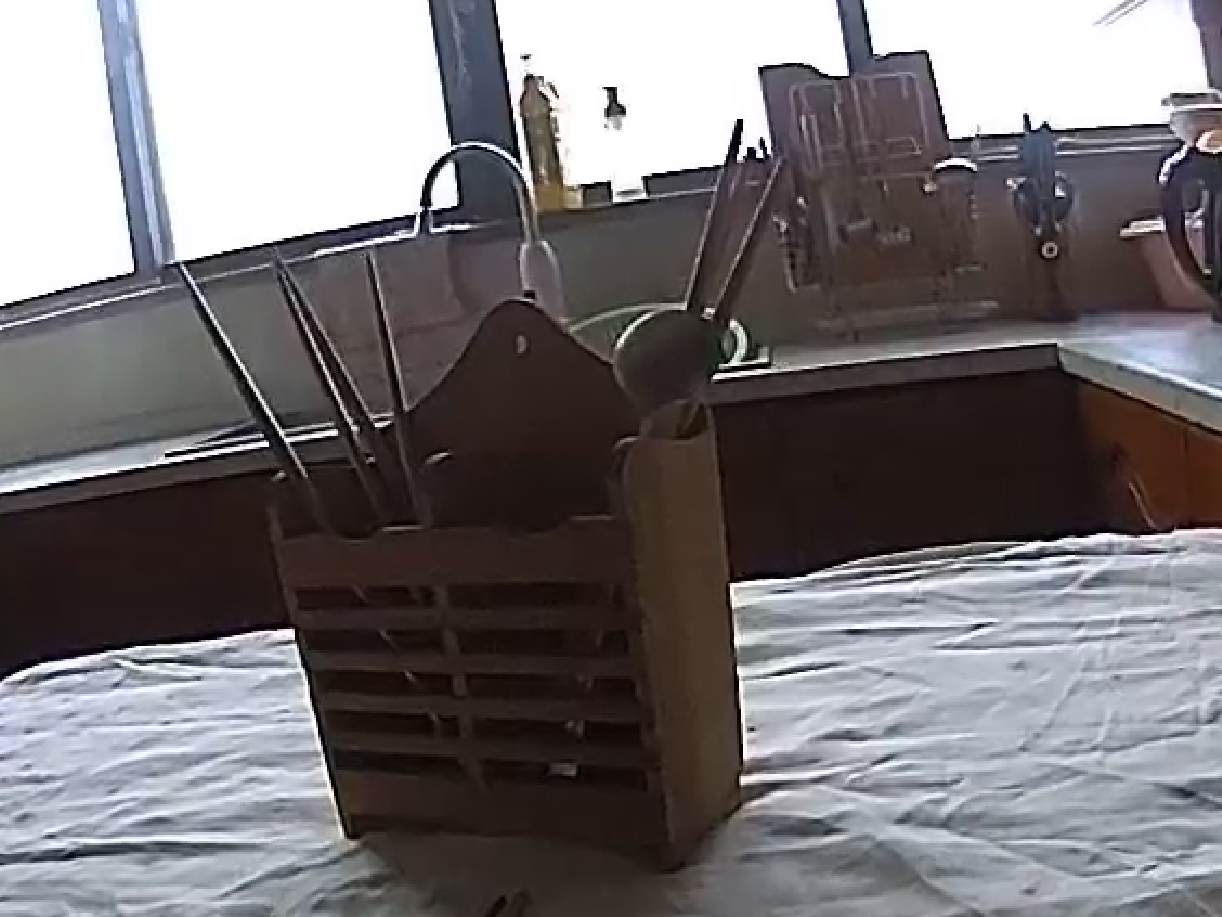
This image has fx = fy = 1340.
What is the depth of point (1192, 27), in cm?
193.2
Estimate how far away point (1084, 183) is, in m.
1.804
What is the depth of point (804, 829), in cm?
43.3
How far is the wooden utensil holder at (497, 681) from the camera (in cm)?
48.6
